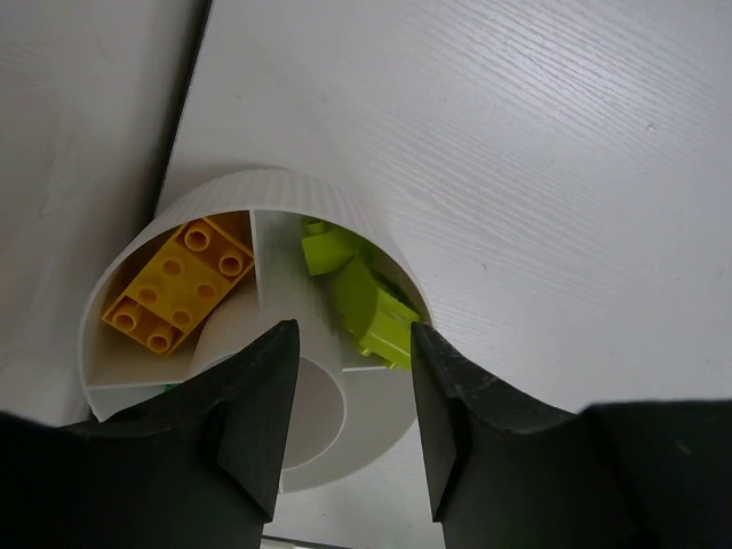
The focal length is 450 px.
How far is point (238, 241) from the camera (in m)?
0.17
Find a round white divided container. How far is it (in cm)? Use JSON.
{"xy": [355, 405], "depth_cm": 22.9}
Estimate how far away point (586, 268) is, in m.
0.30
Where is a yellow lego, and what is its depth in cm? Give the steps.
Pixel: (201, 262)
Endpoints: (157, 251), (216, 304)
Apparent size = √((216 - 157)² + (304 - 251)²) = 79 px
Real size ≈ 3.1 cm
Distance from the camera = focal length · real size / apparent size = 450 · 3.1 / 79 = 17.7 cm
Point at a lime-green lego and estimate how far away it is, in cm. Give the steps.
Pixel: (378, 319)
Endpoints: (356, 340), (396, 298)
Apparent size = √((396 - 356)² + (340 - 298)²) = 58 px
Real size ≈ 2.4 cm
Distance from the camera = focal length · real size / apparent size = 450 · 2.4 / 58 = 18.6 cm
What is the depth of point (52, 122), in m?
0.21
